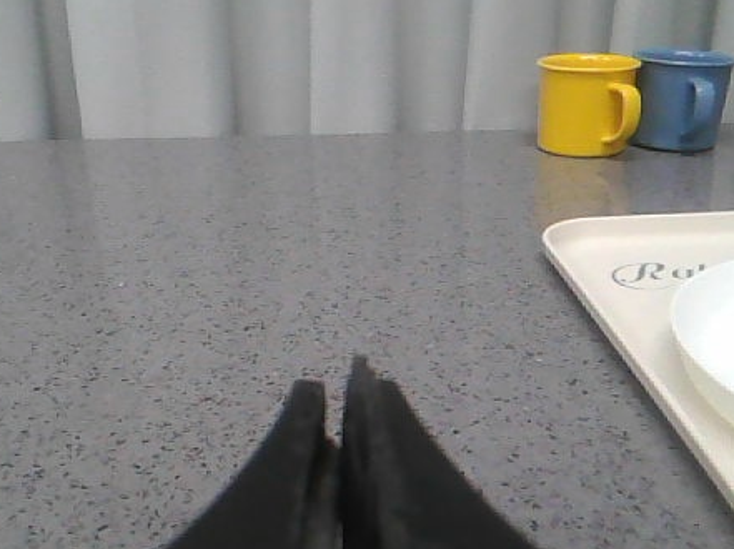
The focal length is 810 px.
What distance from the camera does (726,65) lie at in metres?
0.601

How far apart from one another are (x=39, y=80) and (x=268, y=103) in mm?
193

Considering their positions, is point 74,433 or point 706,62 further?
point 706,62

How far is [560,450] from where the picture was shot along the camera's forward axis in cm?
27.5

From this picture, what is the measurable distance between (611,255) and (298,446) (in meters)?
0.357

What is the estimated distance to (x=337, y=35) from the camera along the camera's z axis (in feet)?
2.234

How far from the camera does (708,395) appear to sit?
0.931ft

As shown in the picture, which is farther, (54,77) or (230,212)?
(54,77)

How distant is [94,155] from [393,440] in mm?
617

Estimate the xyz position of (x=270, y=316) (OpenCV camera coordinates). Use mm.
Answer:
(-44, 19, 371)

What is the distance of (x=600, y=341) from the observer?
1.130 feet

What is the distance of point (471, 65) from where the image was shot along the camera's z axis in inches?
27.49

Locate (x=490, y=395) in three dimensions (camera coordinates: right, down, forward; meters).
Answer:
(0.046, 0.045, 0.307)

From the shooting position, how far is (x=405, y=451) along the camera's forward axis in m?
0.095

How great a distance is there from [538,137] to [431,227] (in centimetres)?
21.3

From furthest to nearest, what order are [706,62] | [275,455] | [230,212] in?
[706,62], [230,212], [275,455]

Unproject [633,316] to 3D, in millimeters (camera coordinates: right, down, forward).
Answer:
(117, 18, 362)

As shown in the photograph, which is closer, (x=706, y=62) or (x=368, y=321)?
(x=368, y=321)

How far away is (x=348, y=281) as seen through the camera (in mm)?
408

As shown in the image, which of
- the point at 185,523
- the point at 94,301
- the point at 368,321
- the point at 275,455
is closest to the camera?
the point at 275,455

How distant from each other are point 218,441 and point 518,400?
109 millimetres

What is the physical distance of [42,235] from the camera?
0.482m

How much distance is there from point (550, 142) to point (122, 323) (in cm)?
39.0
